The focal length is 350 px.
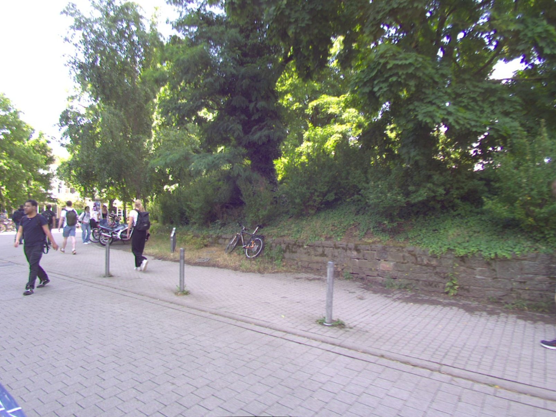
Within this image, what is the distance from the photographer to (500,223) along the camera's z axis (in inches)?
247

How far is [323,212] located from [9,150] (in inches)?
1456

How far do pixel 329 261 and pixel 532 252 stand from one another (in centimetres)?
371

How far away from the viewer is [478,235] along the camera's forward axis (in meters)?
6.15

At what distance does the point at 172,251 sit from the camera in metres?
11.1

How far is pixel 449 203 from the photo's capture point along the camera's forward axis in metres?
7.32

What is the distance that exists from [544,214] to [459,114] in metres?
1.91

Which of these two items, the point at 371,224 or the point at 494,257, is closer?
the point at 494,257

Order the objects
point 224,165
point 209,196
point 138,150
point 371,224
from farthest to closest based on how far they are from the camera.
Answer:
point 138,150 > point 209,196 > point 224,165 > point 371,224

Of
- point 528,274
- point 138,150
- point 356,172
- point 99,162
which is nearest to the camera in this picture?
point 528,274

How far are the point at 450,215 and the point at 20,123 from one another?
128 ft

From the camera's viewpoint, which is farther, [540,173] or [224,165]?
[224,165]

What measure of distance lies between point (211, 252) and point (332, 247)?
462 cm

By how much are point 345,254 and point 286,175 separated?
18.3 feet

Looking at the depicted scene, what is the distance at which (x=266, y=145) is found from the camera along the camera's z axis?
11355 millimetres

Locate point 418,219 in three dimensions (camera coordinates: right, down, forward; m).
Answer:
(2.95, 0.22, 7.47)

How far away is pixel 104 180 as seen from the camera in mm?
14367

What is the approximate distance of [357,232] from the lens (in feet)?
26.3

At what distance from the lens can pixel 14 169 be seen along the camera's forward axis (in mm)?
31835

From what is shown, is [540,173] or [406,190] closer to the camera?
[540,173]

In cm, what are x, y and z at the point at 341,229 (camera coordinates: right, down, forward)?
(154, 50, 850)

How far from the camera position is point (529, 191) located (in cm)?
543

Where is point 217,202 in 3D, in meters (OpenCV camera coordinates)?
(-2.29, -0.22, 12.89)
